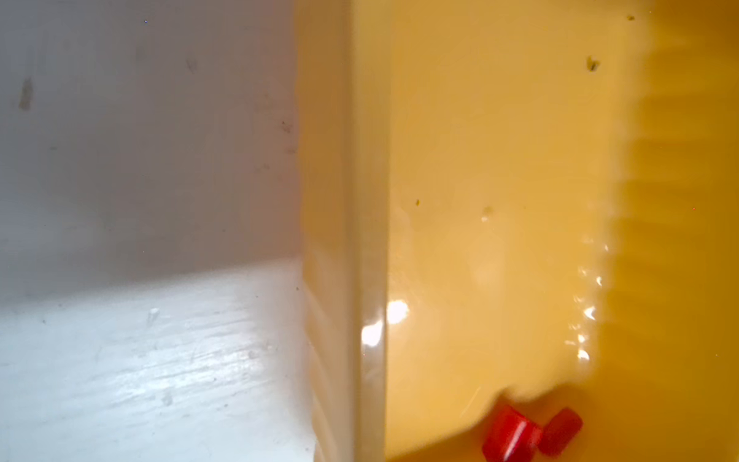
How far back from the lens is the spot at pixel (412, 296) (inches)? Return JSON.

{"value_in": 6.2}

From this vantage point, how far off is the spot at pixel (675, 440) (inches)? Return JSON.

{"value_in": 6.7}

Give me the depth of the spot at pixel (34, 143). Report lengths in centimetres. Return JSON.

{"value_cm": 11.2}

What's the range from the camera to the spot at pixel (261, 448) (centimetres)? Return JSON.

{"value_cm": 15.6}

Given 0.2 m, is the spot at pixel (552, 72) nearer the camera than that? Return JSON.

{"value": true}

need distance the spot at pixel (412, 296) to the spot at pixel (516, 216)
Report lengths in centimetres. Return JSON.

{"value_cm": 5.2}

